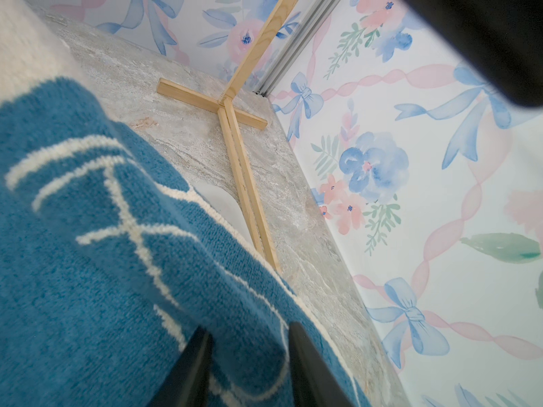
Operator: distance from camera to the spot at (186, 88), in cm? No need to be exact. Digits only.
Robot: 44
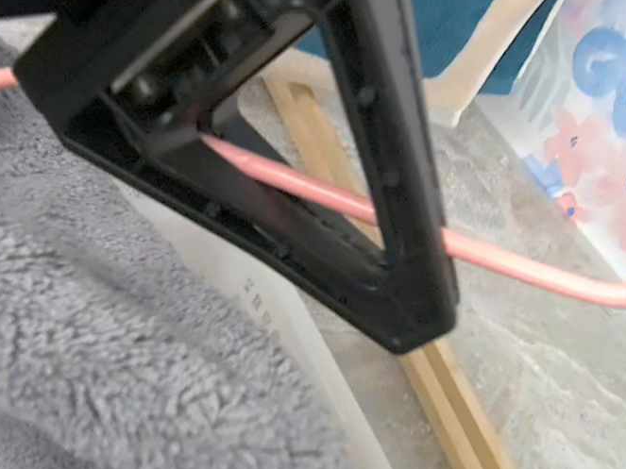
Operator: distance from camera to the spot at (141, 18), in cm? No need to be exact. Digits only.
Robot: 10
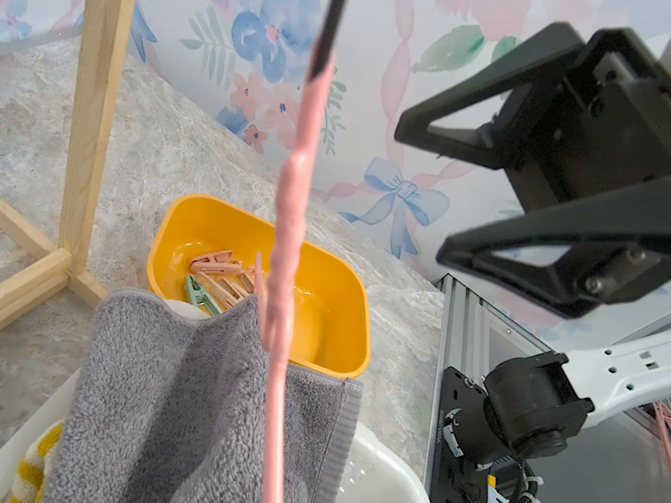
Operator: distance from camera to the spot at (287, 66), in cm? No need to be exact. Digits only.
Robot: 68
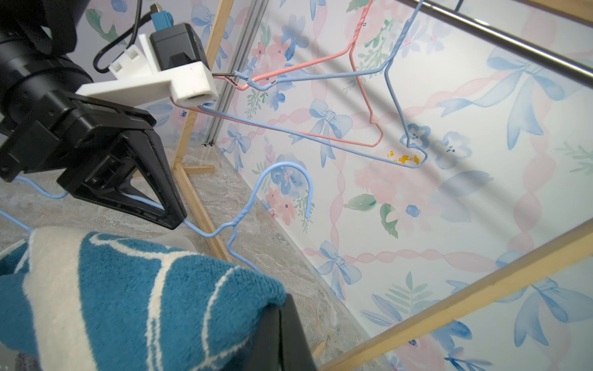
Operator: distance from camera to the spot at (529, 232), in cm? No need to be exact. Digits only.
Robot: 41
